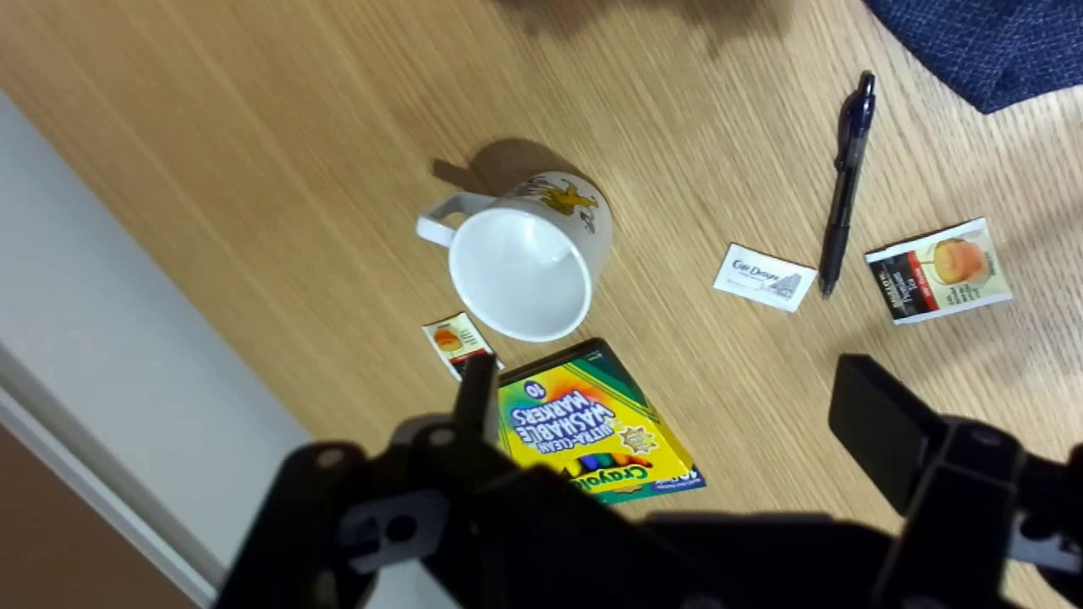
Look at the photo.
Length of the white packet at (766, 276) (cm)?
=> 5.8 cm, roughly.
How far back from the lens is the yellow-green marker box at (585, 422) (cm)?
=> Somewhere near 53.5 cm.
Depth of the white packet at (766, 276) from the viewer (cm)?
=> The white packet at (766, 276) sits about 41.2 cm away.
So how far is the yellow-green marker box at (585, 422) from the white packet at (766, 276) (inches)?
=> Somewhere around 8.1 in.
